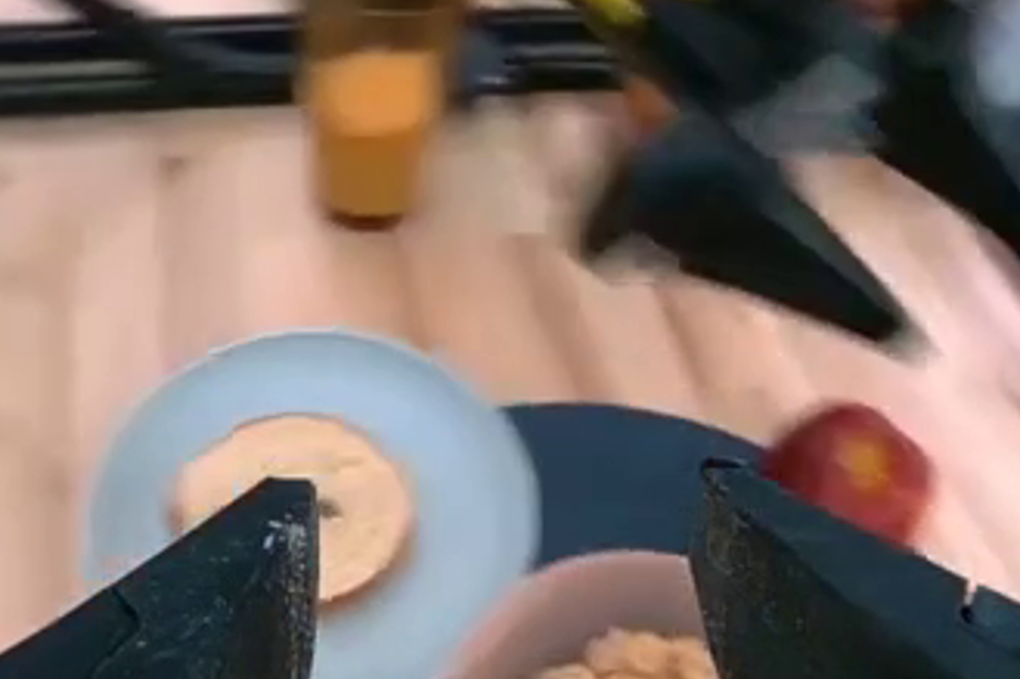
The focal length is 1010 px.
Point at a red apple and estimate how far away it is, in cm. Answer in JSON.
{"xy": [847, 460], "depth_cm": 42.0}
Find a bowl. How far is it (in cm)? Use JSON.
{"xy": [599, 593], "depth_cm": 40.3}
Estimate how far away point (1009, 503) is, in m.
0.512
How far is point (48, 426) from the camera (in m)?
0.486
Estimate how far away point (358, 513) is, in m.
0.447
